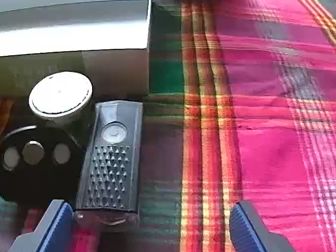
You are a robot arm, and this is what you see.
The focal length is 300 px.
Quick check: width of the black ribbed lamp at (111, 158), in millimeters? ~25 millimetres
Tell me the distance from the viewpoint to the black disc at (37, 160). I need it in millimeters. ~135 millimetres
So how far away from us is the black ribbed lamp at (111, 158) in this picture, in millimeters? ~135 millimetres
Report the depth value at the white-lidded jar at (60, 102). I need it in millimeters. ~147 millimetres
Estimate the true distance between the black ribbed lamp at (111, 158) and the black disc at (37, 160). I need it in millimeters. ~35 millimetres
